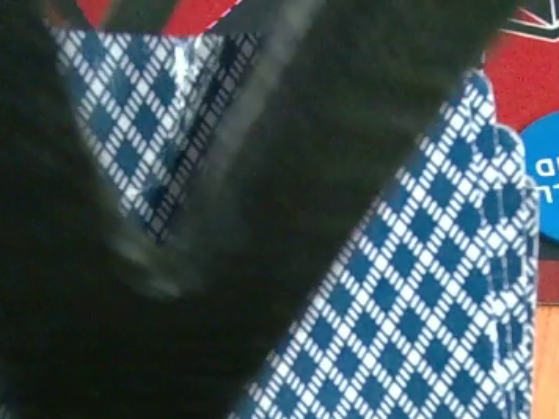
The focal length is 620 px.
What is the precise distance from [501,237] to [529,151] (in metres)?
0.165

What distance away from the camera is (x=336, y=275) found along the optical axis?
2.25 inches

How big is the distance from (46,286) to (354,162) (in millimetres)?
21

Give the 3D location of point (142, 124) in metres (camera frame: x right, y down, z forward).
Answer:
(-0.012, -0.007, 0.055)

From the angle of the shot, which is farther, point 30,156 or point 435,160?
point 435,160

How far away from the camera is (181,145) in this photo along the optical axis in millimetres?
56

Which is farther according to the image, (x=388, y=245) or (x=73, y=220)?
(x=388, y=245)

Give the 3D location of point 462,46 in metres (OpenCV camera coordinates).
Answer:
(0.011, -0.010, 0.040)

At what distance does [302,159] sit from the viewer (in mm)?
39

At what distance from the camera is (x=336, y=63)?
38 millimetres

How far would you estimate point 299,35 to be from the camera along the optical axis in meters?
0.039

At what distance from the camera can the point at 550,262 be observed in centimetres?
19.7

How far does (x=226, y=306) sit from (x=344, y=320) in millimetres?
19

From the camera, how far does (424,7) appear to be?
0.038 m

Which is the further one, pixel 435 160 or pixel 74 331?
pixel 435 160

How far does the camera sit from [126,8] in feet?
0.397

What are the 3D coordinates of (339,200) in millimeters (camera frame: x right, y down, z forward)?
(4, -1, 41)

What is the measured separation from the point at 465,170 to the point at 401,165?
0.019 meters

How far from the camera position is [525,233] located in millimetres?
59
